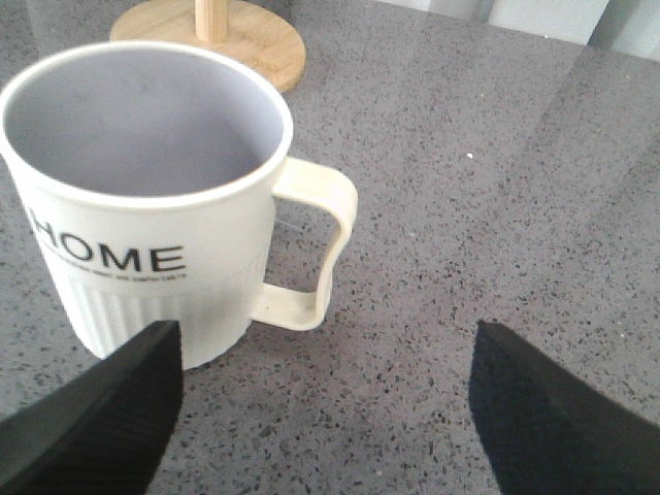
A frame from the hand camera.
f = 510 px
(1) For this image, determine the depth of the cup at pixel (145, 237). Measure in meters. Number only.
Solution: 0.134
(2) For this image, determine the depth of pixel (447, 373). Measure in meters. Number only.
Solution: 0.217
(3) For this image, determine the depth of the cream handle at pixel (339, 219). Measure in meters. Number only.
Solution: 0.158
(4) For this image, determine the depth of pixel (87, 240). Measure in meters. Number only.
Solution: 0.136
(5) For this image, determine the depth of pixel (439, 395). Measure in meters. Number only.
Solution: 0.210
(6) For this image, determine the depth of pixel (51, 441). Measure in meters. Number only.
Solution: 0.067
